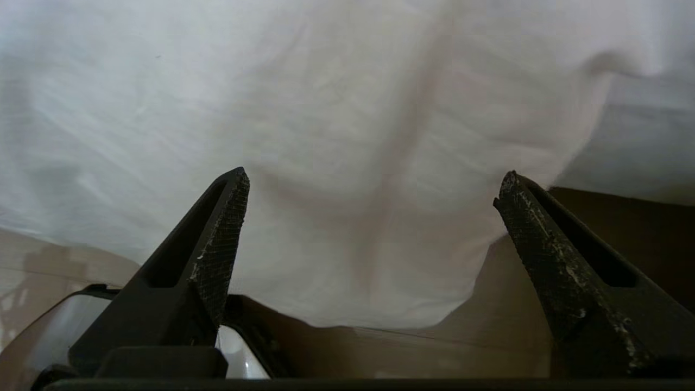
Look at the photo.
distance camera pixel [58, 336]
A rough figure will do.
Depth: 48 centimetres.
